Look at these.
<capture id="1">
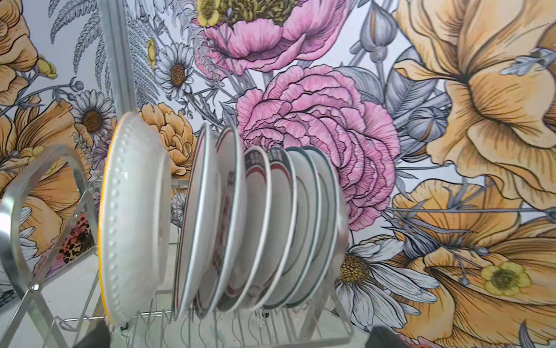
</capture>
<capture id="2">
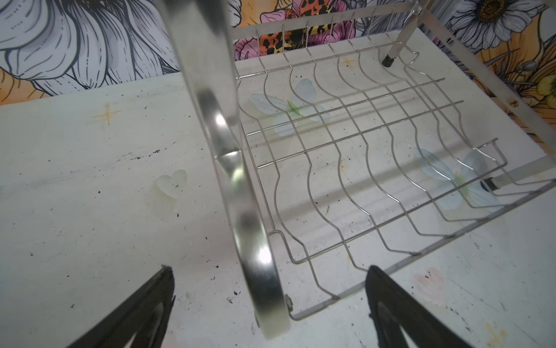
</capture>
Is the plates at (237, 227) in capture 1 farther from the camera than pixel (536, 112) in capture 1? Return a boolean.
False
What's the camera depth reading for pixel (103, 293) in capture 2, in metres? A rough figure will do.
0.18 m.
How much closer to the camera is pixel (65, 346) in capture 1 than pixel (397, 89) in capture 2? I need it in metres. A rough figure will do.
0.08 m.
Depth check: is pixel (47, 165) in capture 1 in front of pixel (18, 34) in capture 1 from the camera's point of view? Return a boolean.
True
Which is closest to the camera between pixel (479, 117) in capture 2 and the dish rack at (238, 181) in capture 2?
The dish rack at (238, 181) in capture 2.
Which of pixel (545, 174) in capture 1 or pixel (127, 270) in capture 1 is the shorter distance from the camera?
Pixel (127, 270) in capture 1.
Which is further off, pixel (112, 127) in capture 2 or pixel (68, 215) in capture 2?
Pixel (112, 127) in capture 2.
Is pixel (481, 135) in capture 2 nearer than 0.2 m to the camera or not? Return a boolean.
False
